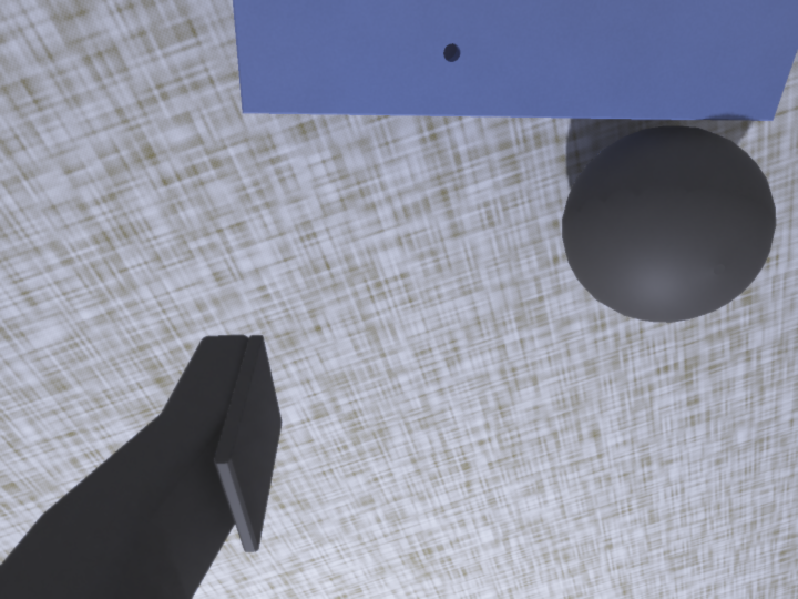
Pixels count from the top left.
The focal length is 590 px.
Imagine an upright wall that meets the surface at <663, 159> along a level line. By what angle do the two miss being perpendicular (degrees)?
65°
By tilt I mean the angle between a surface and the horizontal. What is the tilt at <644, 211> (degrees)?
50°
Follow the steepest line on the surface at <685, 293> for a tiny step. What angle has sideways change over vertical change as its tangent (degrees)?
67°
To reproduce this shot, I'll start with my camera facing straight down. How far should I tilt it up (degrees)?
31°
